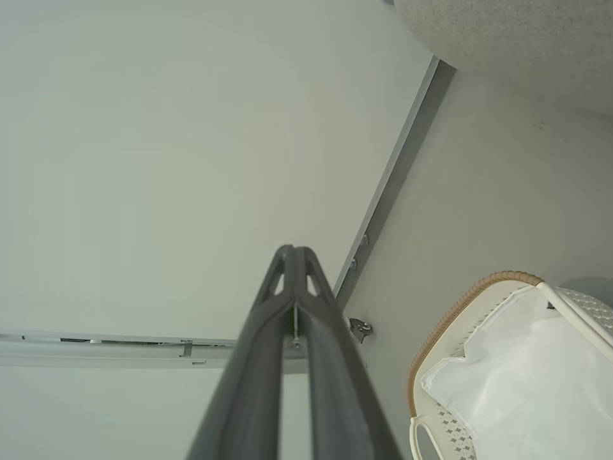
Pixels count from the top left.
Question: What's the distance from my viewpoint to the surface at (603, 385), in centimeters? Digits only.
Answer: 34.5

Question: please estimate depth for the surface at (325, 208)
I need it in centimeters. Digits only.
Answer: 79.5

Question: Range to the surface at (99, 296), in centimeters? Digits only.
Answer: 78.8

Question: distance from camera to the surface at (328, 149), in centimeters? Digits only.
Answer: 71.3

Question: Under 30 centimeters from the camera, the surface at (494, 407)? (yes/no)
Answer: no

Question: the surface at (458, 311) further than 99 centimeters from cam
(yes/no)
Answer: no

